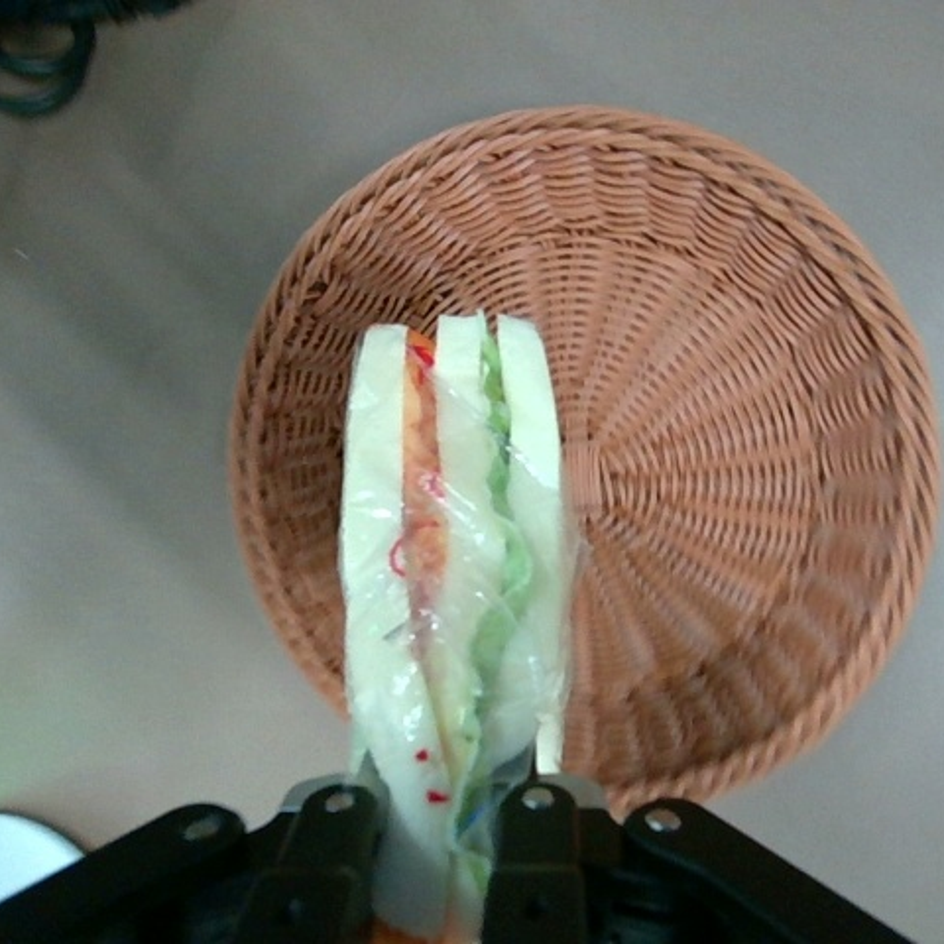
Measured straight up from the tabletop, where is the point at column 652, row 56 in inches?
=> It's 0.0in up.
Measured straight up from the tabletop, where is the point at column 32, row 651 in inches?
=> It's 0.0in up.
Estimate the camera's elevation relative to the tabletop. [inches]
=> It's 13.9in up.
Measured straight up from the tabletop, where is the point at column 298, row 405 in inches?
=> It's 1.5in up.
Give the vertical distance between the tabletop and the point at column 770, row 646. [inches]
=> Its height is 1.0in.
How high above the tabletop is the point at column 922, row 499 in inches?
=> It's 2.1in up.
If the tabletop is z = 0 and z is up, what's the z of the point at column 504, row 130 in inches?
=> It's 2.0in up.
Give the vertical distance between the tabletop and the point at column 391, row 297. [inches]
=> Its height is 0.8in.
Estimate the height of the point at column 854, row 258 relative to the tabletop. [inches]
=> It's 2.0in up.
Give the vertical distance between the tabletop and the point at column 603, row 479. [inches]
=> It's 0.6in up.
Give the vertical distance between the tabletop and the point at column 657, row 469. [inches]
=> Its height is 0.6in.
